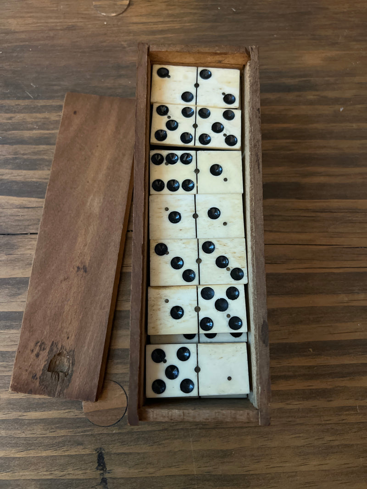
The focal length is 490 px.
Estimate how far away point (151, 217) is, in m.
0.231
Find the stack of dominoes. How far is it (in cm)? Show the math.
Pixel: (197, 236)
Endpoints: (195, 67), (197, 395)
Size in pixels = √((197 - 195)² + (395 - 67)²) = 328 px
True size ≈ 15.4 cm
Distance from the camera = focal length · true size / size in pixels = 490 · 15.4 / 328 = 23.0 cm
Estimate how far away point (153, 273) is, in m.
0.227
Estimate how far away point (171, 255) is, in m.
0.228
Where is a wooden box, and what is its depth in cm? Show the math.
Pixel: (251, 232)
Endpoints: (201, 50), (204, 420)
Size in pixels = √((204 - 201)² + (420 - 50)²) = 370 px
True size ≈ 16.4 cm
Distance from the camera = focal length · true size / size in pixels = 490 · 16.4 / 370 = 21.7 cm
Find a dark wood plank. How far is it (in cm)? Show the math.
Pixel: (79, 252)
Endpoints: (57, 396), (103, 98)
Size in pixels = √((103 - 57)² + (396 - 98)²) = 302 px
True size ≈ 15.4 cm
Distance from the camera = focal length · true size / size in pixels = 490 · 15.4 / 302 = 25.0 cm
